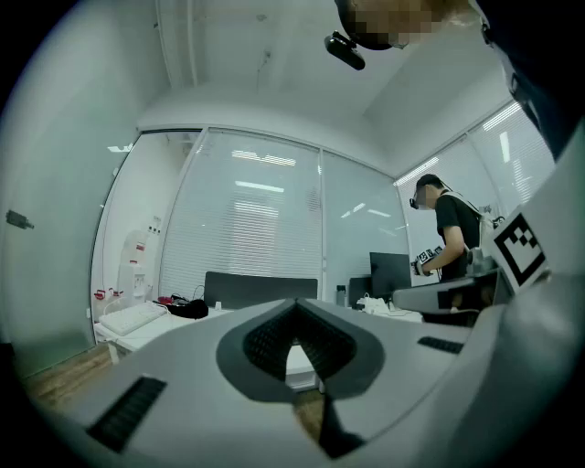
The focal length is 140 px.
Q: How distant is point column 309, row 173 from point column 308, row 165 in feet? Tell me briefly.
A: About 0.3 ft apart.
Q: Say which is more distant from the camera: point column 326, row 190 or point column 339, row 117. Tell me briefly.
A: Probably point column 339, row 117.
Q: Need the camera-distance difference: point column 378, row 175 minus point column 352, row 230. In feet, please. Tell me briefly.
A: Roughly 1.2 ft farther from the camera.
